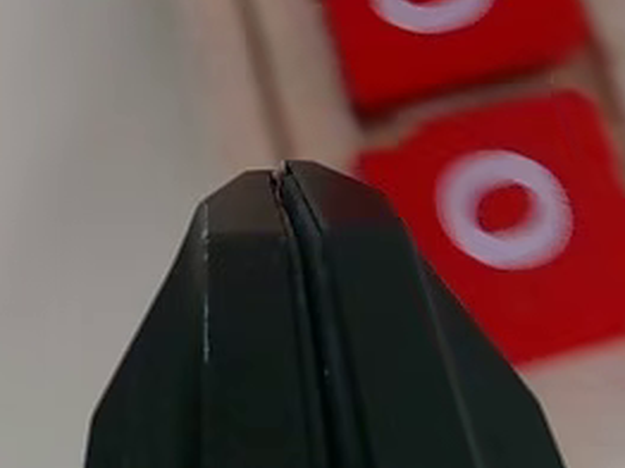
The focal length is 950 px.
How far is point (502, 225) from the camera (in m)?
0.105
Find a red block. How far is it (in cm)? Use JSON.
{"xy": [509, 192], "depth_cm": 10.7}
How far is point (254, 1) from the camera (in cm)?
12.7
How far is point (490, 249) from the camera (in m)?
0.104
